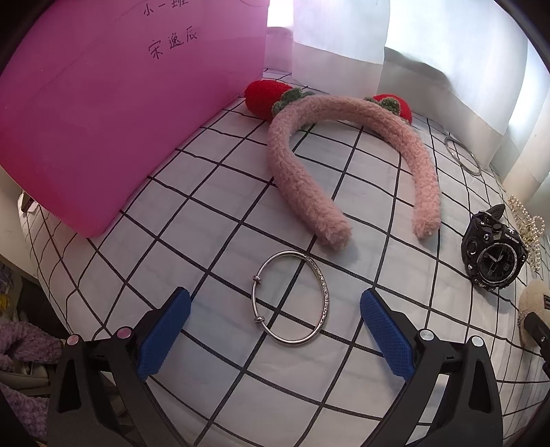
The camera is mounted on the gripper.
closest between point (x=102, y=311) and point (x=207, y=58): point (x=102, y=311)
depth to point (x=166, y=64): 10 centimetres
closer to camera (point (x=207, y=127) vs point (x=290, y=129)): point (x=290, y=129)
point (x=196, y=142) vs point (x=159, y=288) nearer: point (x=159, y=288)
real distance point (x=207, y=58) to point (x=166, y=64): 5 centimetres
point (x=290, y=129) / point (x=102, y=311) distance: 20 centimetres
